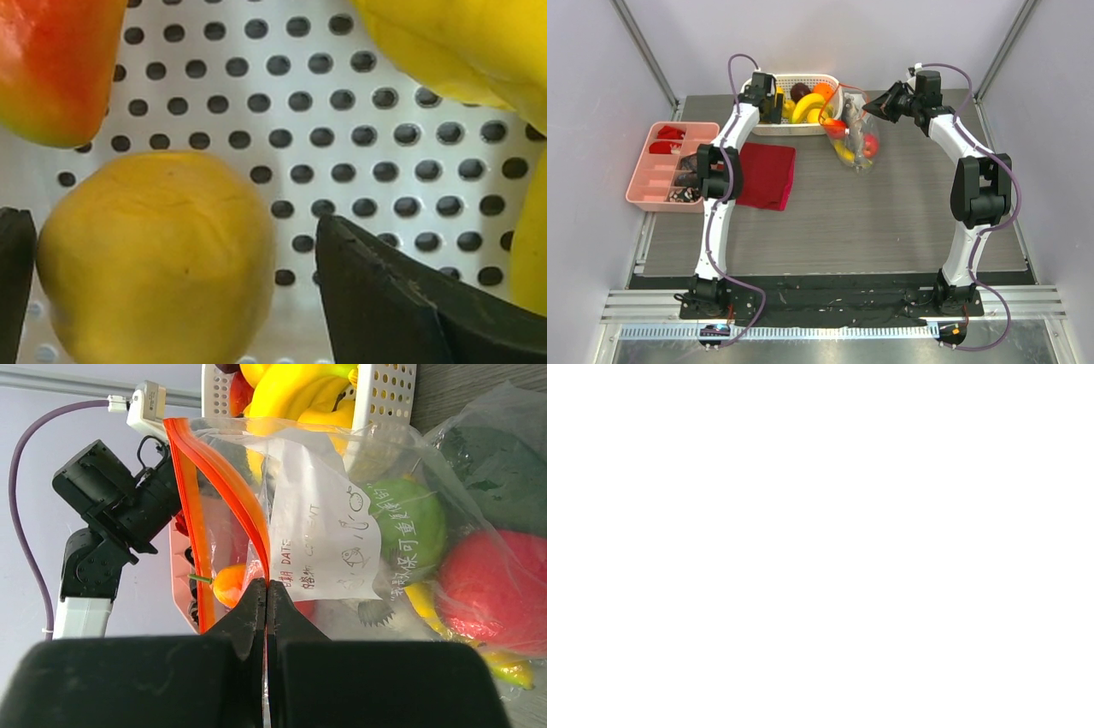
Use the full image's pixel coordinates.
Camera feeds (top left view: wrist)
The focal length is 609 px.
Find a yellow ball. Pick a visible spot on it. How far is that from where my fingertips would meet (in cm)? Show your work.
Where the fingertips would meet: at (172, 223), depth ≈ 14.9 cm
Yellow ball: at (156, 271), depth ≈ 13.2 cm
Ahead = object depth − fingertip depth = 13.2 − 14.9 = -1.7 cm
Right of the fingertips ≈ -0.3 cm
Down from the fingertips ≈ 0.8 cm
Distance = √(ahead² + right² + down²) = √((-1.7)² + (-0.3)² + 0.8²) = 1.9 cm
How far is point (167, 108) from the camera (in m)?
0.181
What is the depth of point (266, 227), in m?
0.155
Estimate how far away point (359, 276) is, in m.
0.114
